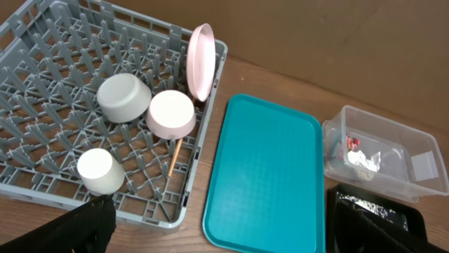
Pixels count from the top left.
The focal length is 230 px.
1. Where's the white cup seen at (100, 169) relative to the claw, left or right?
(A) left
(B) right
A
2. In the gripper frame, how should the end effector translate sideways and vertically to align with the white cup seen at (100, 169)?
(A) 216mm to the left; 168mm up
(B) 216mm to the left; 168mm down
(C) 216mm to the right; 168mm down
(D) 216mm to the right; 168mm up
B
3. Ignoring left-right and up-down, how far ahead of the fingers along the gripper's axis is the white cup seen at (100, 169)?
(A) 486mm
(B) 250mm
B
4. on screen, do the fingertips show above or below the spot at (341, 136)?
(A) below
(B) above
A
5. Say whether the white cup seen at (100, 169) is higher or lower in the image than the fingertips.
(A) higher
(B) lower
A
